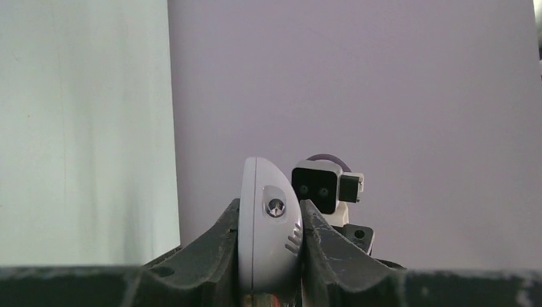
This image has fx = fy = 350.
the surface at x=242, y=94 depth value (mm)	866
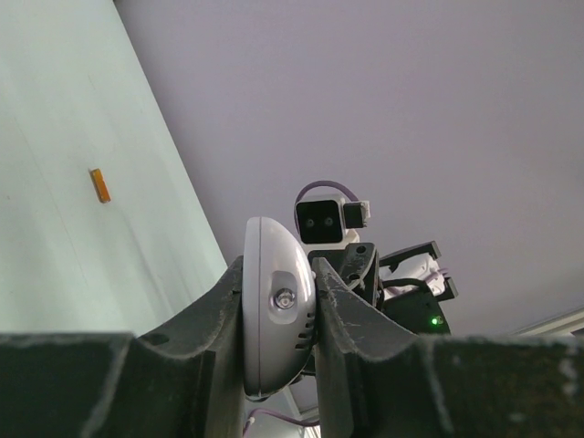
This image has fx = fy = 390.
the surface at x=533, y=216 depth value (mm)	796
